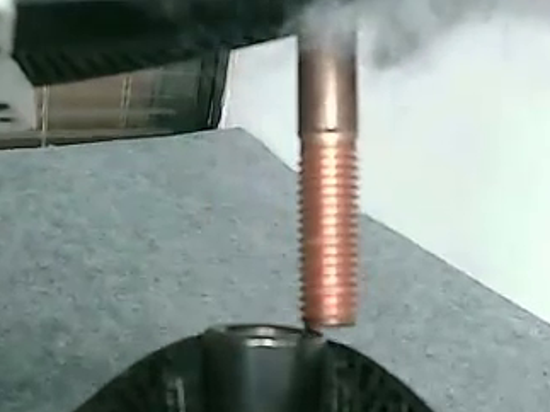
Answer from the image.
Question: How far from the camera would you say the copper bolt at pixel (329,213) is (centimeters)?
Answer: 12.7 cm

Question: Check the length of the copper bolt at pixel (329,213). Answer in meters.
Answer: 0.048 m

